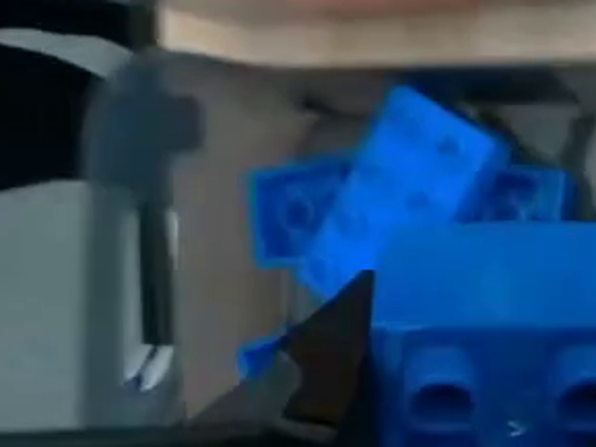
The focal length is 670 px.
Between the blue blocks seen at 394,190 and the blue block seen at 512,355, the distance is 109 millimetres.
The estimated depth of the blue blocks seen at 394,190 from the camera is 177 millimetres.
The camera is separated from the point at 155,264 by 298 millimetres.
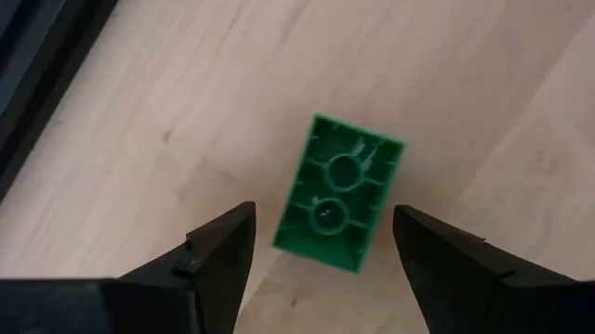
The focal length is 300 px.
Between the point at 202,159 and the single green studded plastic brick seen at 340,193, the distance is 57 millimetres.
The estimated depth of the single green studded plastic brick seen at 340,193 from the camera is 116 millimetres.
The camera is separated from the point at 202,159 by 122 millimetres.
